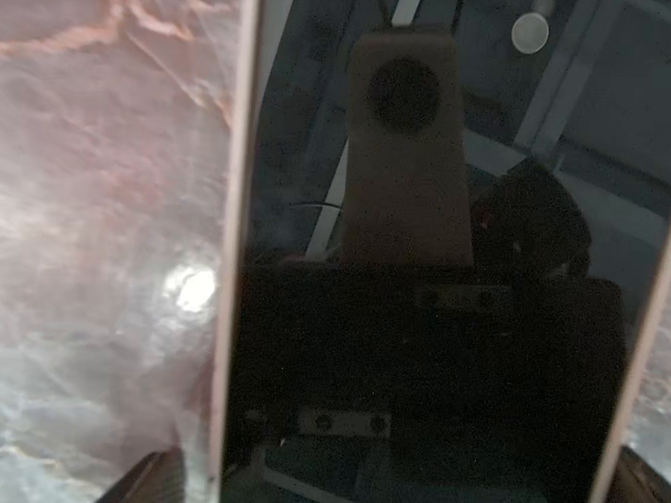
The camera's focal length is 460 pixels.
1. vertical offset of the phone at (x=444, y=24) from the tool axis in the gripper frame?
Up by 8.0 centimeters.
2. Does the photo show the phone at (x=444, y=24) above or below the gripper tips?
Above.
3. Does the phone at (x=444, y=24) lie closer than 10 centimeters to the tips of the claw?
Yep.
